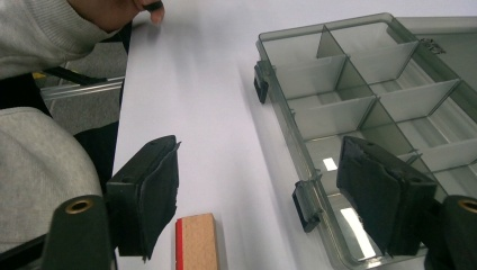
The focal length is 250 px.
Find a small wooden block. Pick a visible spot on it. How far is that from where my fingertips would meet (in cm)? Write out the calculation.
Where the fingertips would meet: at (257, 153), depth ≈ 11.2 cm
Small wooden block: at (197, 243), depth ≈ 14.9 cm
Forward = object depth − fingertip depth = 14.9 − 11.2 = 3.7 cm
Right of the fingertips ≈ -3.4 cm
Down from the fingertips ≈ 5.8 cm
Total distance = √(forward² + right² + down²) = √(3.7² + (-3.4)² + 5.8²) = 7.7 cm
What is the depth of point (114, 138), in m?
0.340
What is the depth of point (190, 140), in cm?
21.4
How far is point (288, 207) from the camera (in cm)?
17.4
